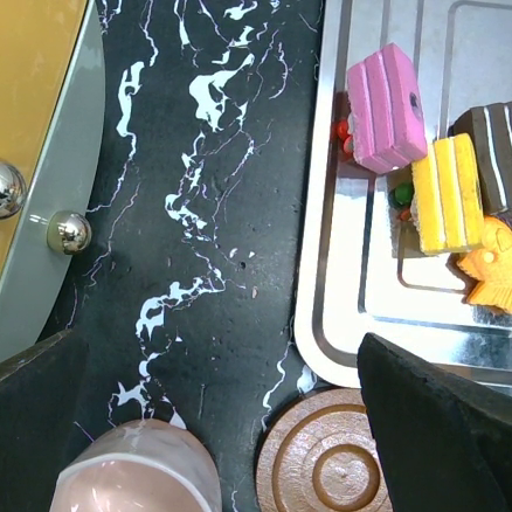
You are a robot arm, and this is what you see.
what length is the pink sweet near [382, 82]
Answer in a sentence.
The estimate for the length of the pink sweet near [382, 82] is 7.0 cm.
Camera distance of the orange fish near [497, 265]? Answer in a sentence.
The photo places the orange fish near [497, 265] at a depth of 27.6 cm.
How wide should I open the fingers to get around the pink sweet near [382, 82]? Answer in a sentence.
Edge to edge, the pink sweet near [382, 82] spans 3.9 cm.
